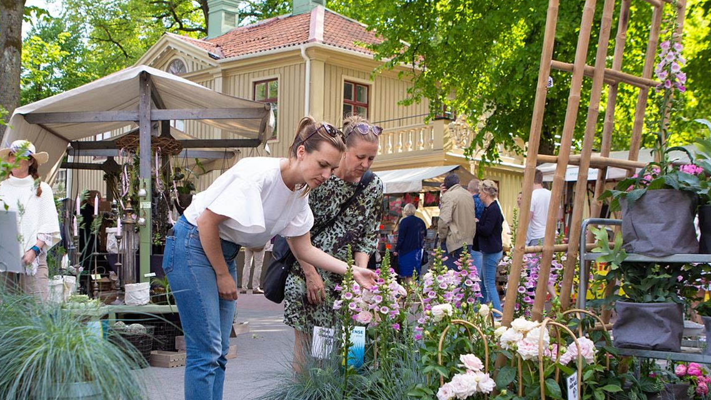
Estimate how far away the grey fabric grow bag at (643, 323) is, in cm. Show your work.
Opposite edges: (612, 328), (683, 328)
Actual size ≈ 28.3 cm
Apparent size = 683 - 612 = 71 px
Focal length ≈ 850 px
Distance = focal length * actual size / apparent size = 850 * 28.3 / 71 = 338.8 cm
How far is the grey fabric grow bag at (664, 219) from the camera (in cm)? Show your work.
Opposite edges: (621, 226), (694, 226)
Actual size ≈ 28.8 cm
Apparent size = 694 - 621 = 73 px
Distance = focal length * actual size / apparent size = 850 * 28.8 / 73 = 335.3 cm
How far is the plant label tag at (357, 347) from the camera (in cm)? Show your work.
Opposite edges: (358, 326), (354, 368)
Actual size ≈ 20.4 cm
Apparent size = sqrt((358 - 354)^2 + (368 - 326)^2) = 42 px
Distance = focal length * actual size / apparent size = 850 * 20.4 / 42 = 412.9 cm
